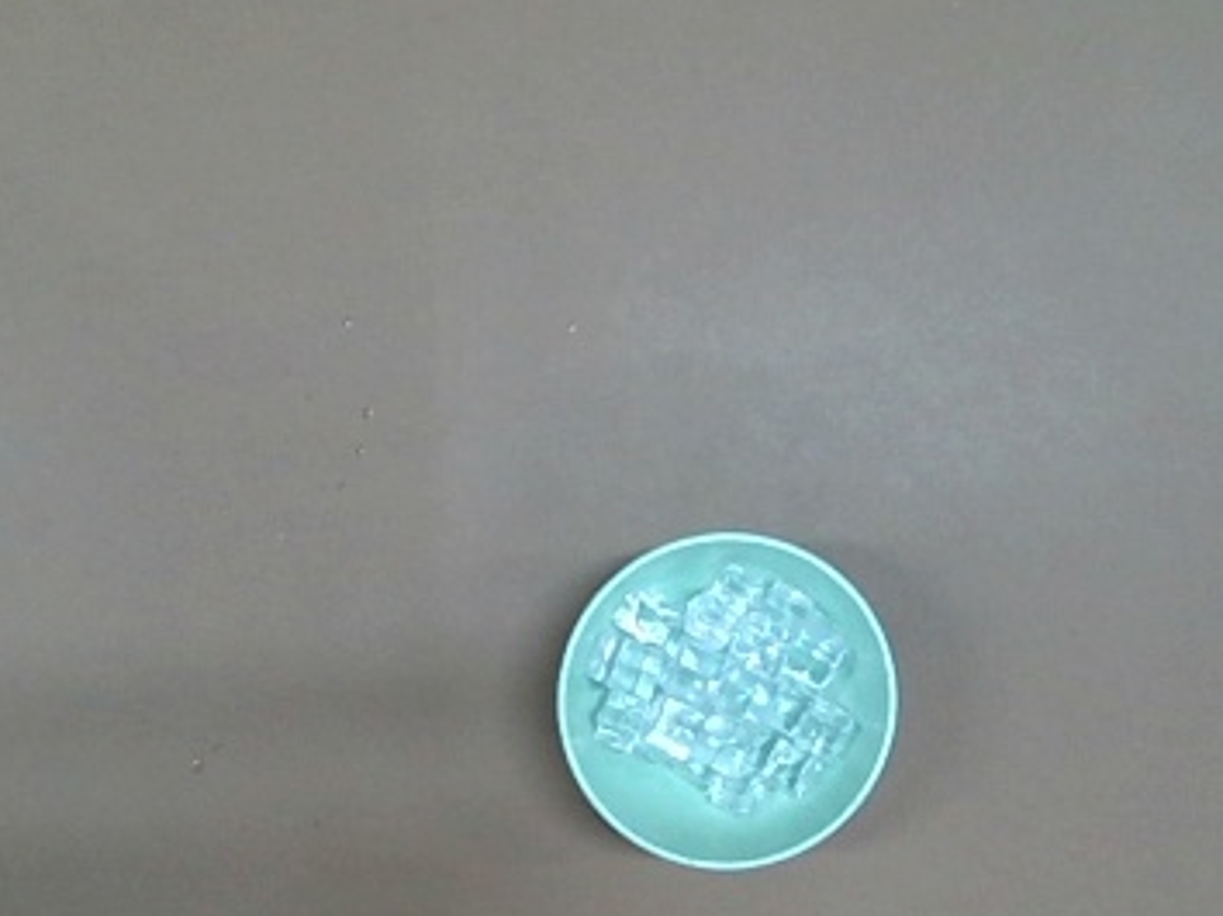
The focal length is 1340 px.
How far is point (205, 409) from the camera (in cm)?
56.9
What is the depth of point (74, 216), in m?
0.562
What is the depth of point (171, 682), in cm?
58.0
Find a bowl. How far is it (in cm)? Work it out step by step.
Pixel: (595, 793)
Edge pixels: (557, 701), (896, 701)
Apparent size = 896 - 557 = 339 px
True size ≈ 13.6 cm
Depth = focal length · true size / apparent size = 1340 · 13.6 / 339 = 53.8 cm
